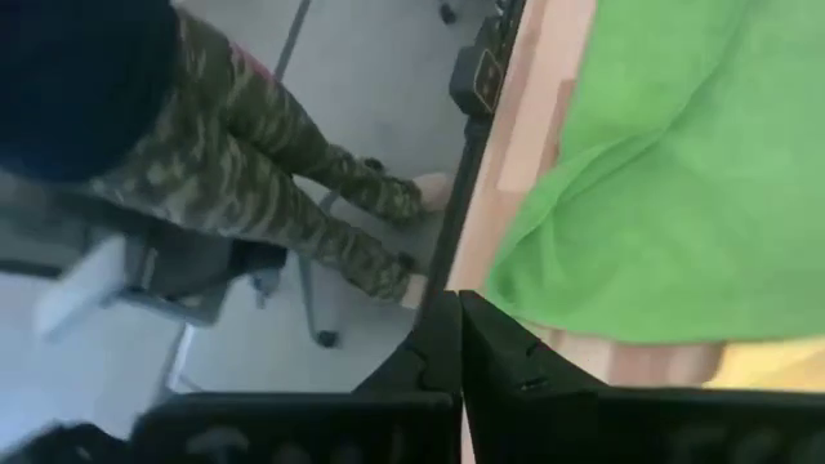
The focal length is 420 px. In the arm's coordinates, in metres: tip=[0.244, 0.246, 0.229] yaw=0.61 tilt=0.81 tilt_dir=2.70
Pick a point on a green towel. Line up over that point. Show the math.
Green towel: at (663, 250)
Where the gripper would land: (577, 348)
Gap right in the image ≈ 0.067 m
Gap up in the image ≈ 0.068 m
Image right, in the arm's axes = (cos(yaw), sin(yaw)) = (cos(0.61), sin(0.61)) = (0.820, 0.573)
Image up, in the arm's axes = (-sin(yaw), cos(yaw)) = (-0.573, 0.820)
Move = gap right · image right + gap up · image up = 0.067 · (0.820, 0.573) + 0.068 · (-0.573, 0.820) = (0.016, 0.094) m
Goal = tip + move = (0.244, 0.246) + (0.016, 0.094) = (0.260, 0.340) m
Length of the move = √(0.016² + 0.094²) = 0.095 m
Lined up before the move (within 0.02 m)? 0.095 ≥ 0.02, so no
